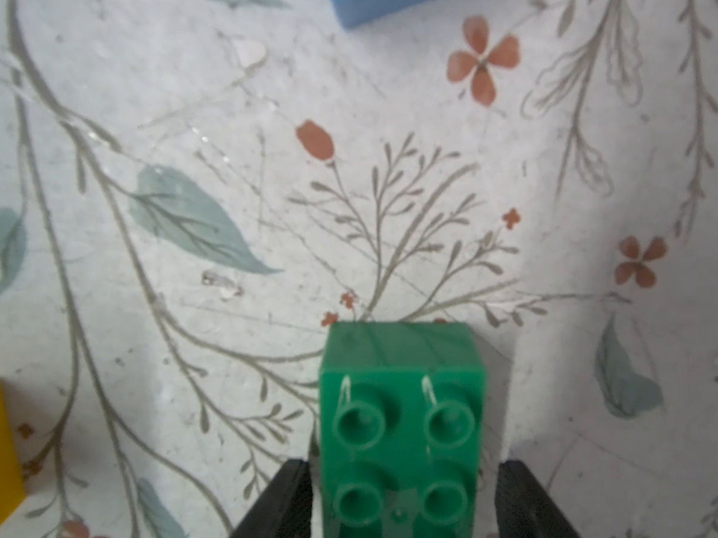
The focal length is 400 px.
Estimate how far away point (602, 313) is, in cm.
9.6
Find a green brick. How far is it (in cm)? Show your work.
Position in the image: (401, 374)
Edge pixels: (321, 473), (476, 473)
Apparent size = 476 - 321 = 155 px
Real size ~ 3.1 cm
Distance from the camera = focal length * real size / apparent size = 400 * 3.1 / 155 = 8.0 cm
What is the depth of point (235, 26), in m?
0.076
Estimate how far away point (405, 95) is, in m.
0.081
